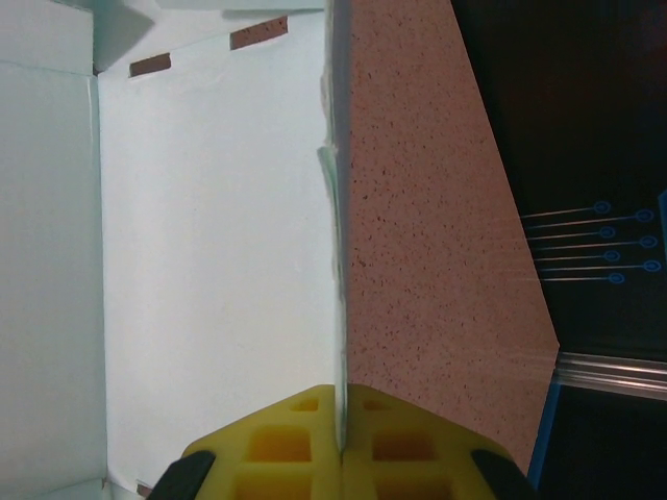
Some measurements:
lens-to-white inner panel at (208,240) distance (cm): 11.5
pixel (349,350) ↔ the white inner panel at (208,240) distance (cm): 17.5
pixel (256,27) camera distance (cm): 10.5
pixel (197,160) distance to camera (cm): 11.5
